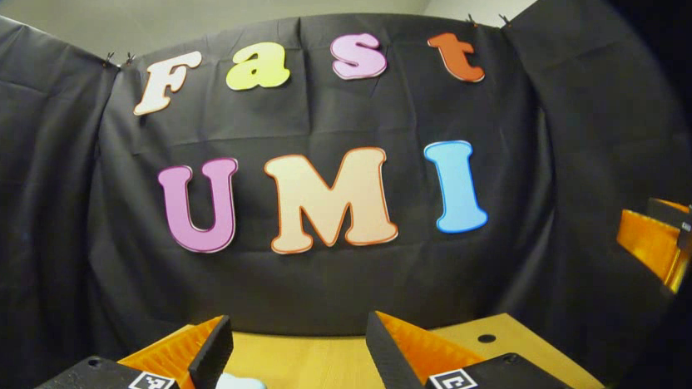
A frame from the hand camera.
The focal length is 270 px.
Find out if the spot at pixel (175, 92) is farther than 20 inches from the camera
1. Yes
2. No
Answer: 1. Yes
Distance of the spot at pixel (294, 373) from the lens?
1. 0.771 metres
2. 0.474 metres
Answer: 2. 0.474 metres
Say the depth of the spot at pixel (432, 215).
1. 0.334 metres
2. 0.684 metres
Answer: 2. 0.684 metres
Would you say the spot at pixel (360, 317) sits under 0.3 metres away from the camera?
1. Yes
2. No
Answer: 2. No
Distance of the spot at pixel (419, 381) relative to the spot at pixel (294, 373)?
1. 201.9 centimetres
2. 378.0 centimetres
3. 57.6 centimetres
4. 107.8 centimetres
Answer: 3. 57.6 centimetres
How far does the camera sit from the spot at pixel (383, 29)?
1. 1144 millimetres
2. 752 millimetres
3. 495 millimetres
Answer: 2. 752 millimetres
